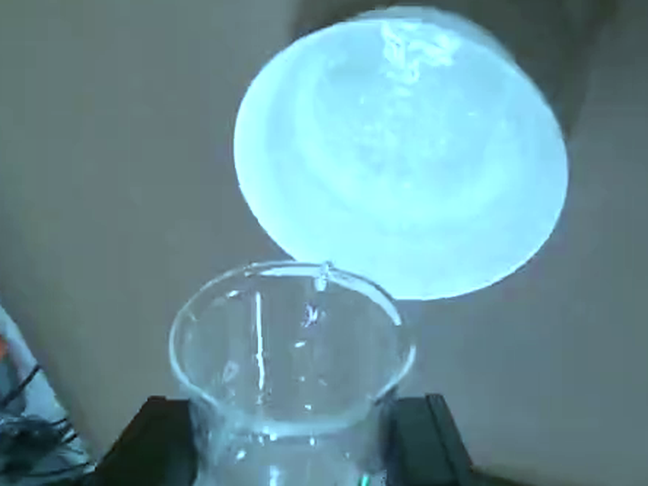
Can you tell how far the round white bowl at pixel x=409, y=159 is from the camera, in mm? 233 millimeters
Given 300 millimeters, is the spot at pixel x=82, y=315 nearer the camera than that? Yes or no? No
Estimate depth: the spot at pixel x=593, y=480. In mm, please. 370 millimeters
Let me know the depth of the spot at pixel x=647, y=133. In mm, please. 208 millimeters
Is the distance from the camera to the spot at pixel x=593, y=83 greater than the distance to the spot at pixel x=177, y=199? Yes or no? No
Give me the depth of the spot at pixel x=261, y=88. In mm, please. 189 millimeters
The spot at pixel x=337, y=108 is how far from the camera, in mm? 232 millimeters
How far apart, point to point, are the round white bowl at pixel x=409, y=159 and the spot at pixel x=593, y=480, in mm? 276 millimeters
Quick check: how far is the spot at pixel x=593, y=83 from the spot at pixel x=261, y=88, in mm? 119 millimeters
